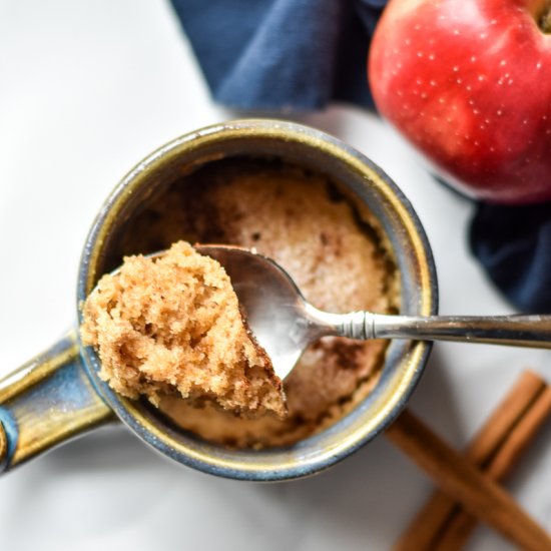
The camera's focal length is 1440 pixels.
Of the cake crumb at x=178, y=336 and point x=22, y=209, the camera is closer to the cake crumb at x=178, y=336.
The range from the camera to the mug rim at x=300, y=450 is 363 mm.
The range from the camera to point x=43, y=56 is 401 mm.
